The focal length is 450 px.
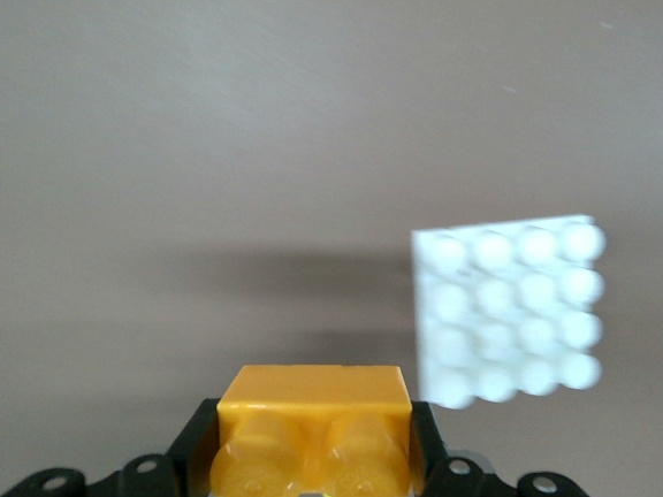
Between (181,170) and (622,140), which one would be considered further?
(622,140)

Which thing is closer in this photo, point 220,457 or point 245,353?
point 220,457

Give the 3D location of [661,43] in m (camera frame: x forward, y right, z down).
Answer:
(0.297, 0.225, -0.140)

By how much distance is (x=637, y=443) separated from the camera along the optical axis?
355mm

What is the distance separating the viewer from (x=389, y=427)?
142mm

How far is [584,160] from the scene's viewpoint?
0.307 metres

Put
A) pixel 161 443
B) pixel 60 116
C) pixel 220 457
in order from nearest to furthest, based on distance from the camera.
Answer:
pixel 220 457 < pixel 60 116 < pixel 161 443

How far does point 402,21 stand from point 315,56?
0.059 metres

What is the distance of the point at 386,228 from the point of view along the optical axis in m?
0.302

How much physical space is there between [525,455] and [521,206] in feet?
0.653

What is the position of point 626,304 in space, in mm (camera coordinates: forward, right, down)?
(331, 225, 43)

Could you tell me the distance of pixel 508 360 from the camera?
30.2 cm

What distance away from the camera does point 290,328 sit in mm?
308

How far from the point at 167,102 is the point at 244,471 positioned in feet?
0.733

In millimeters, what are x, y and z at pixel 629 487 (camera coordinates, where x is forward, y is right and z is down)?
(363, 250, 201)

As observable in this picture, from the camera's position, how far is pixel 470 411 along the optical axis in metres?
0.336

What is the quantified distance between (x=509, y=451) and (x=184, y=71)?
0.360m

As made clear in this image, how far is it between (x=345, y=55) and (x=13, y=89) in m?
0.196

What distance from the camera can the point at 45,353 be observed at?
29.4 cm

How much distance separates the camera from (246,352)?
0.308m

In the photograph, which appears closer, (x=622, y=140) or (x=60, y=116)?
(x=60, y=116)

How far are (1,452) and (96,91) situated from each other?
24.7cm

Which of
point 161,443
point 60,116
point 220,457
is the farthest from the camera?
point 161,443
